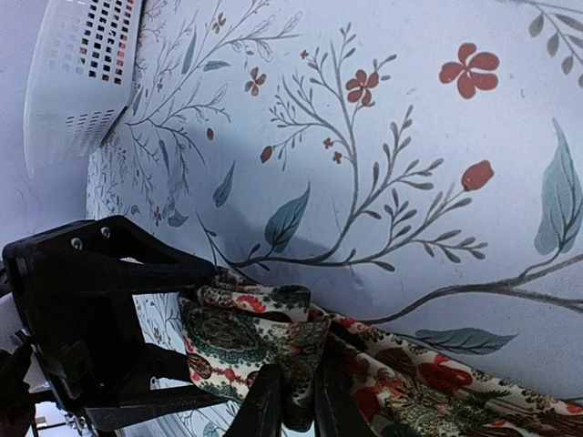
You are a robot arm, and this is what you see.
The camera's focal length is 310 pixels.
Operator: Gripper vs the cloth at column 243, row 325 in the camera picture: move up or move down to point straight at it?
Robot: Up
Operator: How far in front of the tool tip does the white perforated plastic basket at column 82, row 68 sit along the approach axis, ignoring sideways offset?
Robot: 18.7 cm
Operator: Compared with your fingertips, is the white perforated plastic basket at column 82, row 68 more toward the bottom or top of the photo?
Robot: Top
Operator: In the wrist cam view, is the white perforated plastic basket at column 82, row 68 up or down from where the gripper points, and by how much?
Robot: Up 11.6 cm
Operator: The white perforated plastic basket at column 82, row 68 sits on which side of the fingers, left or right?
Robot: Left
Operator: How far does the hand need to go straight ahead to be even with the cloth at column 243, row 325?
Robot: 0.8 cm
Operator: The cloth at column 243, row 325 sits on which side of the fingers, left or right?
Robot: Left
